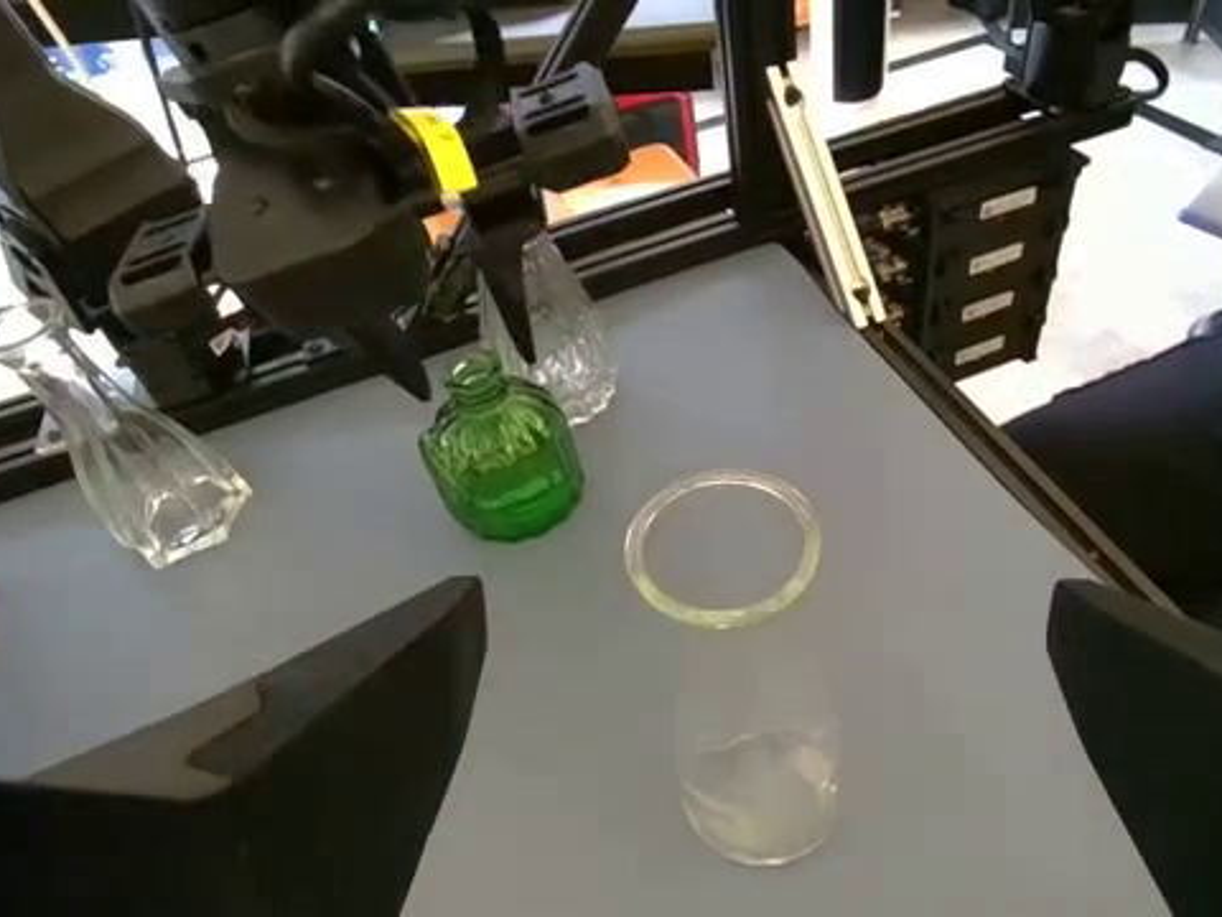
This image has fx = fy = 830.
the squat green vase grip opening (centimeters) = 6
